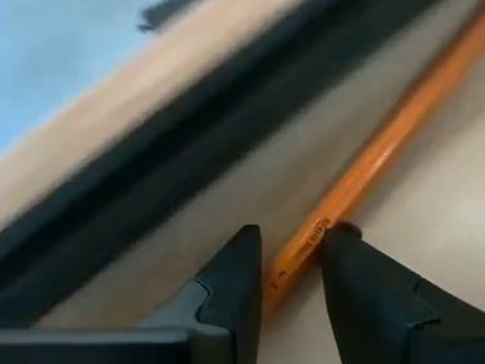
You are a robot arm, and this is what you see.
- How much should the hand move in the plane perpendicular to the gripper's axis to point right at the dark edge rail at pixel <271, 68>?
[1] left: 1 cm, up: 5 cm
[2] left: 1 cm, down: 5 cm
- 1
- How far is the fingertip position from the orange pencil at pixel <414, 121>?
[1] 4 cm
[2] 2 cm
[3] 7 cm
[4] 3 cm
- 1
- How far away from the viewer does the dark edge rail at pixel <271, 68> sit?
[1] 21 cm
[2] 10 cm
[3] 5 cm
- 2
